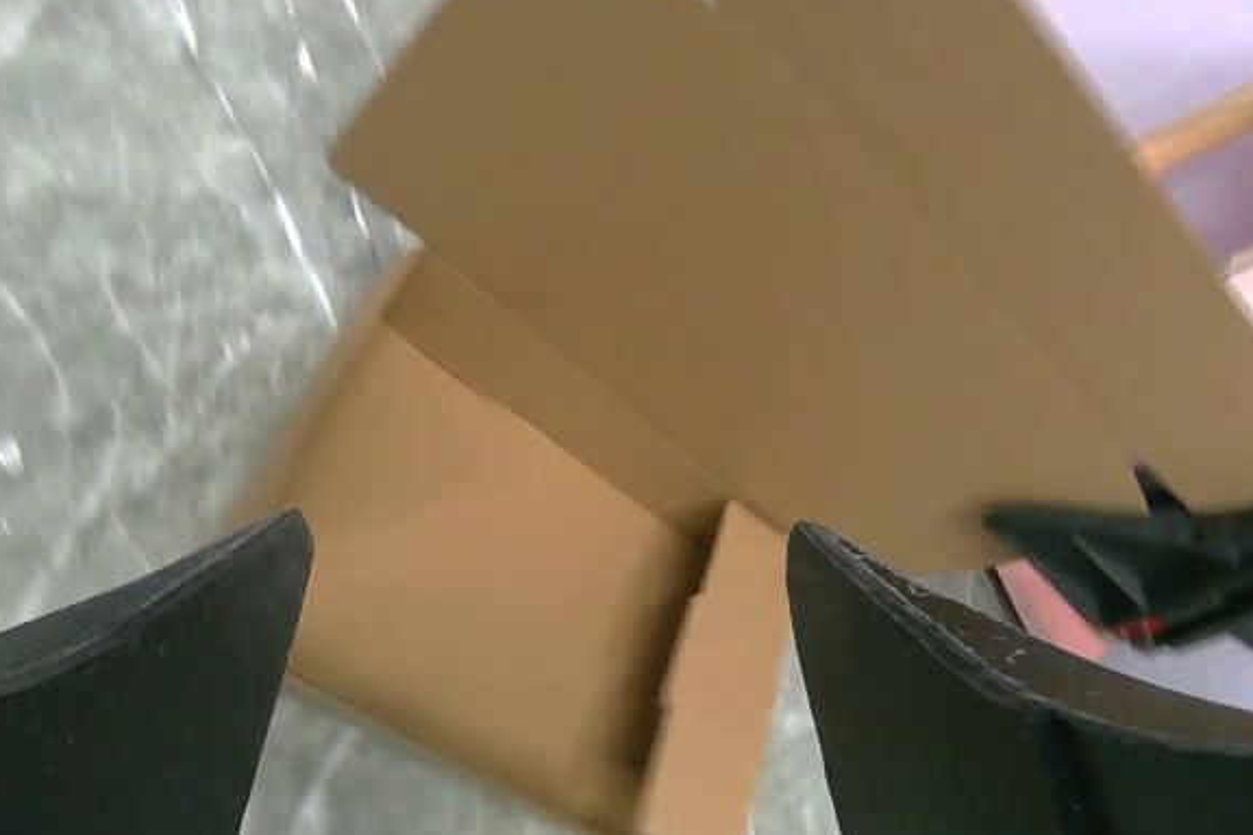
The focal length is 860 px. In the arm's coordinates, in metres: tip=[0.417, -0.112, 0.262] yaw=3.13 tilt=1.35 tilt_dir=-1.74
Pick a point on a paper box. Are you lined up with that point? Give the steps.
Paper box: at (786, 255)
Where the gripper would land, going straight down: (194, 683)
Error right in the picture: about 0.118 m
Error up in the picture: about 0.133 m
Picture right, in the arm's axes = (cos(yaw), sin(yaw)) = (cos(3.13), sin(3.13)) = (-1.000, 0.012)
Picture up, in the arm's axes = (-sin(yaw), cos(yaw)) = (-0.012, -1.000)
Move = error right * picture right + error up * picture up = 0.118 * (-1.000, 0.012) + 0.133 * (-0.012, -1.000) = (-0.120, -0.132) m
Goal = tip + move = (0.417, -0.112) + (-0.120, -0.132) = (0.297, -0.244) m
Distance to move = sqrt((-0.120)^2 + (-0.132)^2) = 0.178 m
Lined up (within 0.02 m)? 0.178 >= 0.02, so no
